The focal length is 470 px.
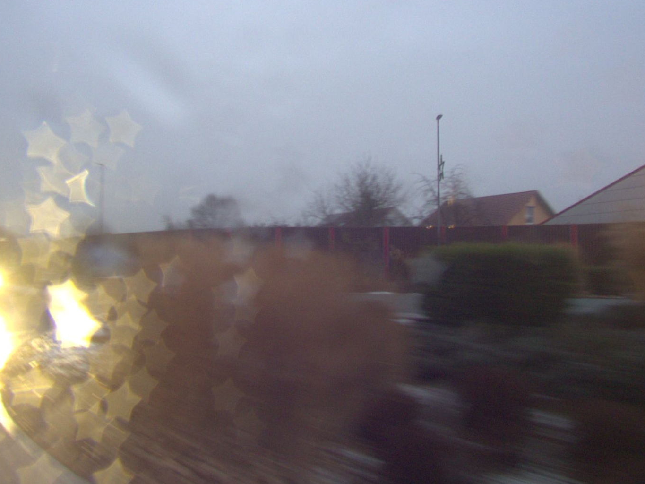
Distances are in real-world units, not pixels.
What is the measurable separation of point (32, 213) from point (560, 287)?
6083 cm

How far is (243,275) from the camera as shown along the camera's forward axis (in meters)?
3.46

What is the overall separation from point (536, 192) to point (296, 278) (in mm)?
65367

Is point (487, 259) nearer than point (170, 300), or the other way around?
point (487, 259)

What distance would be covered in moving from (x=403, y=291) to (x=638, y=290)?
4097 mm

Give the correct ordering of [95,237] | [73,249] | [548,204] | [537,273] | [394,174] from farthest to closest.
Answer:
1. [548,204]
2. [394,174]
3. [73,249]
4. [95,237]
5. [537,273]

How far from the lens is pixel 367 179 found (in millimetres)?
53569

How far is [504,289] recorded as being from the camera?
5.67 m

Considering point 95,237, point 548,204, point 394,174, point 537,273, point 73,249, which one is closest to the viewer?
point 537,273

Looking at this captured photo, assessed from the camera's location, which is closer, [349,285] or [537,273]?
[349,285]

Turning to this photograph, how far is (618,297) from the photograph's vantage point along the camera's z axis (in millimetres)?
6467

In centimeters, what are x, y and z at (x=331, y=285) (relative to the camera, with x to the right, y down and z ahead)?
(6, 33, 376)

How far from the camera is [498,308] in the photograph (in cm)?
571

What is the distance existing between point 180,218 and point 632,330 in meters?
8.73

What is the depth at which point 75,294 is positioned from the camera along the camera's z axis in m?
17.8

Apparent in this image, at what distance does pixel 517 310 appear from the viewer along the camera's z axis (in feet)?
18.5

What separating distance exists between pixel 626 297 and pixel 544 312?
1411 millimetres

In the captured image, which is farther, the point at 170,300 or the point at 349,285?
the point at 170,300

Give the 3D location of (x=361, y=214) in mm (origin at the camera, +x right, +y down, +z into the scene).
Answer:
(4369, -3076, 55216)

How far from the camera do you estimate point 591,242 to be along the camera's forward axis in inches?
935

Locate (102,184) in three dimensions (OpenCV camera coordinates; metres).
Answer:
(-16.00, -4.10, 32.65)

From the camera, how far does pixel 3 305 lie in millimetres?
13549

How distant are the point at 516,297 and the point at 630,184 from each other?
30.1m
